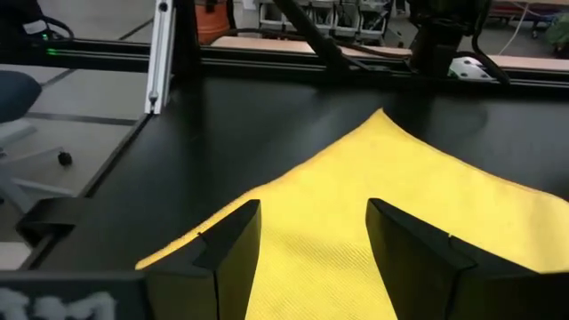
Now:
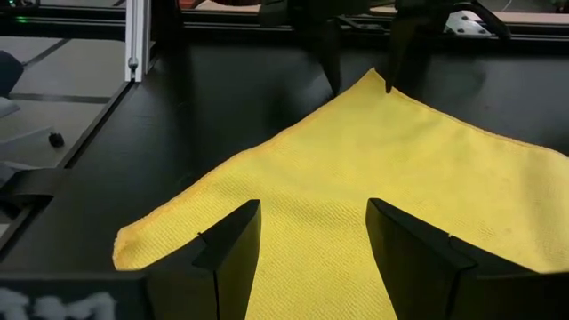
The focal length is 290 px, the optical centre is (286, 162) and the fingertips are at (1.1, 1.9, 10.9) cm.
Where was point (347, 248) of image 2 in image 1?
[355, 288]
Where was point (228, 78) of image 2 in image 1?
[242, 113]
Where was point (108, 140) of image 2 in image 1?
[127, 170]
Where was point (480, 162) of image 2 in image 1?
[485, 205]
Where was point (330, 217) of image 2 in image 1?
[339, 257]
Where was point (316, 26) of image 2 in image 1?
[325, 65]
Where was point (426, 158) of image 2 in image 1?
[432, 199]
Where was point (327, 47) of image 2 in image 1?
[336, 87]
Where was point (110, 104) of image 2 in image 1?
[130, 135]
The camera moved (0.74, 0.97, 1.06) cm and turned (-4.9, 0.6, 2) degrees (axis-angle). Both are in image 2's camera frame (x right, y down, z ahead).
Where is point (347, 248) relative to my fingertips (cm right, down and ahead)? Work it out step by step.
In image 1: (355, 288)
Lens distortion: small
With the camera's turn undone = (355, 288) rotated by (4.9, -0.6, -2) degrees = (353, 257)
Disparity in y = 257 - 248 = 9 px, too small to triangulate
Depth ~ 17.9 cm
Right of the camera = (x - centre x) * depth / focal length = (347 - 286) * 17.9 / 290 = 3.8 cm
Down from the camera = (y - centre y) * depth / focal length = (248 - 162) * 17.9 / 290 = 5.3 cm
From the fingertips = (right, down, depth) - fingertips = (3.8, 5.3, 17.9) - (1.1, 1.9, 10.9) = (2.7, 3.4, 7.0) cm
Between the fingers? no
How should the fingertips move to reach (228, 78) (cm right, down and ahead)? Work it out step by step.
In image 1: (242, 113)
Lens distortion: small
With the camera's turn undone = (242, 113) rotated by (4.9, -0.6, -2) degrees = (236, 89)
Disparity in y = 89 - 78 = 11 px
Pixels from centre = 89 - 162 = -73 px
Depth = (focal length * move down - pixels from centre * move ahead) / disparity = (290 * 0.97 - (-73) * 1.06) / 11 = (281.3 - (-77.38)) / 11 = 358.68 / 11 = 32.6 cm
Right of the camera = (x - centre x) * depth / focal length = (228 - 286) * 32.6 / 290 = -6.5 cm
Down from the camera = (y - centre y) * depth / focal length = (78 - 162) * 32.6 / 290 = -9.4 cm
From the fingertips = (right, down, depth) - fingertips = (-6.5, -9.4, 32.6) - (1.1, 1.9, 10.9) = (-7.6, -11.3, 21.7) cm
Between the fingers? no
